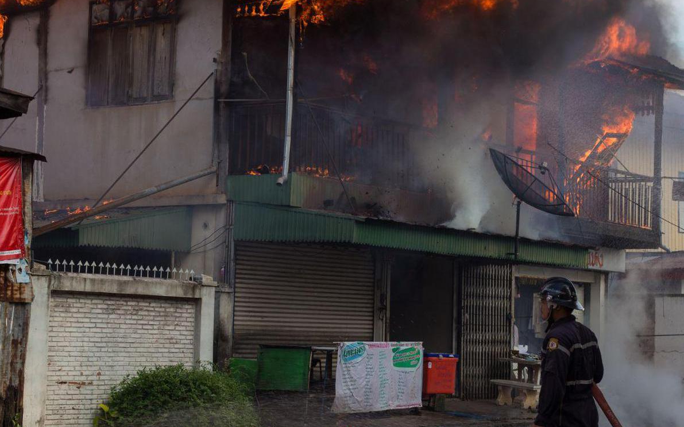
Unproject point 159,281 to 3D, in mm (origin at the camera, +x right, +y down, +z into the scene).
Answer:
(-2400, 891, 15080)

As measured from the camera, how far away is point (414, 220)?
66.4ft

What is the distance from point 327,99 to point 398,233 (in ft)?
8.85

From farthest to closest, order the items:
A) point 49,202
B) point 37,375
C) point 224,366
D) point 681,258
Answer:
1. point 681,258
2. point 49,202
3. point 224,366
4. point 37,375

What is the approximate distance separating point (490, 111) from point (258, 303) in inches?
262

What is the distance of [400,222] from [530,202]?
158 inches

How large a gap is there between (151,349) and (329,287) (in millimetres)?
5153

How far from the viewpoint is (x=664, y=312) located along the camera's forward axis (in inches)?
907

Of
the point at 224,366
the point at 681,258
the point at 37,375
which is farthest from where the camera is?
the point at 681,258

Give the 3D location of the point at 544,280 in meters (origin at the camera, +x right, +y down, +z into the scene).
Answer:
(4.26, 1.42, 23.89)

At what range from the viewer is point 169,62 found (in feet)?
61.0

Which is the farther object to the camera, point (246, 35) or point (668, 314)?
point (668, 314)

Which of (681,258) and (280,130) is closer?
(280,130)

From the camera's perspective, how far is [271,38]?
725 inches

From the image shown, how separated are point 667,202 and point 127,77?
59.2 feet

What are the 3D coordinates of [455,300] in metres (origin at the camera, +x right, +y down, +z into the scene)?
(2.12, 1.62, 21.19)

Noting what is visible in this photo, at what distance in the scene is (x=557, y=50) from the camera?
823 inches

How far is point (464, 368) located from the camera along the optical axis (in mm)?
20932

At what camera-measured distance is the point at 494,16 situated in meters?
19.7

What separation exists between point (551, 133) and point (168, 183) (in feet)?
30.3

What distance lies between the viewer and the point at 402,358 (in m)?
17.2

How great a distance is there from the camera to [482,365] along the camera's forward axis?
21.3 meters

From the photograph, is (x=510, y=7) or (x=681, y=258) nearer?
(x=510, y=7)
